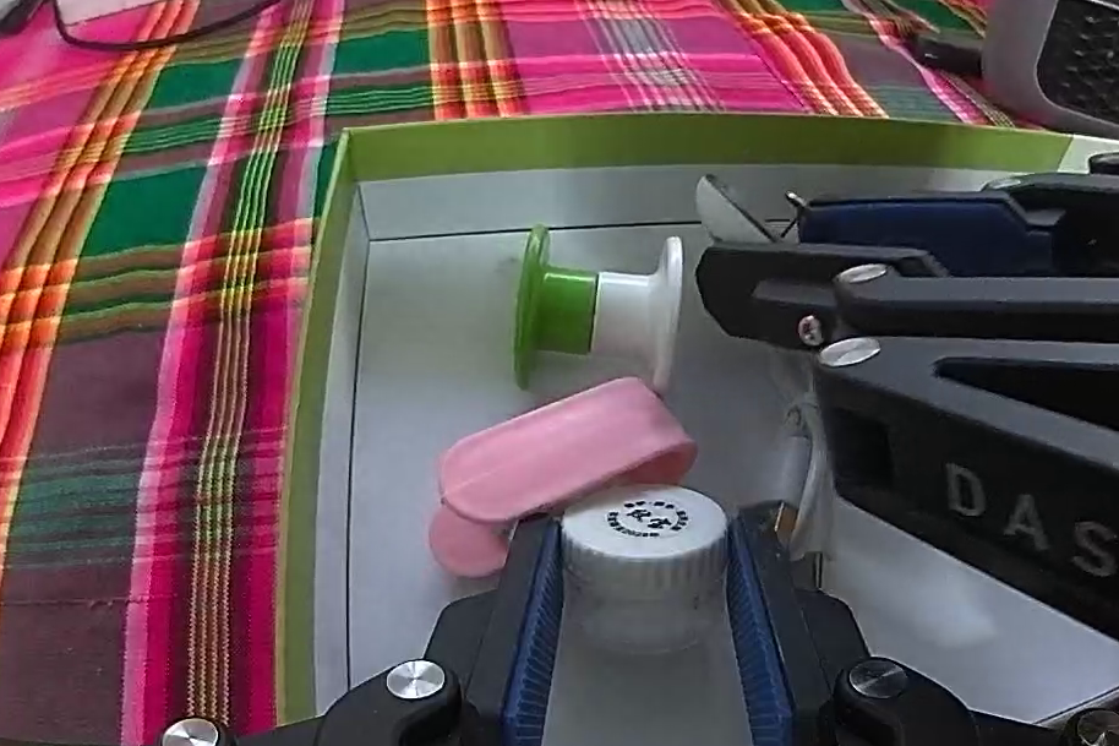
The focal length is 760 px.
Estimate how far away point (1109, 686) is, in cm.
12.3
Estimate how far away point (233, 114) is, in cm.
22.0
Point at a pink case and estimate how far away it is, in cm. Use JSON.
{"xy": [605, 436], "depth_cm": 12.7}
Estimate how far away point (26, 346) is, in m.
0.150
